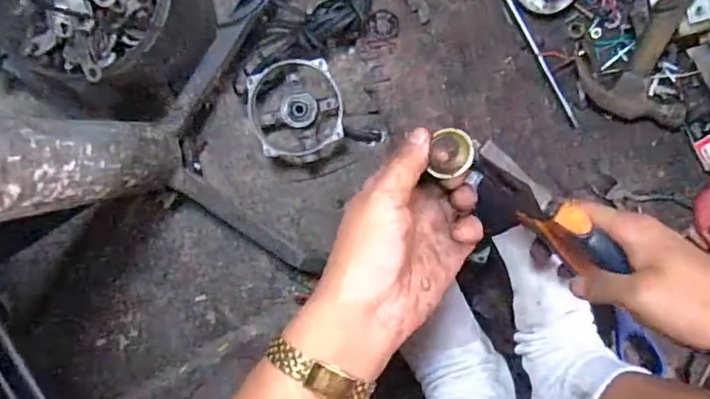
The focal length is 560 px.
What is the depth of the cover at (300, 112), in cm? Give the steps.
Endpoints: (295, 59), (295, 165)
Real size ~ 9.6 cm
Size in pixels = 165 - 59 = 106 px
Depth = focal length * real size / size in pixels = 560 * 9.6 / 106 = 50.7 cm
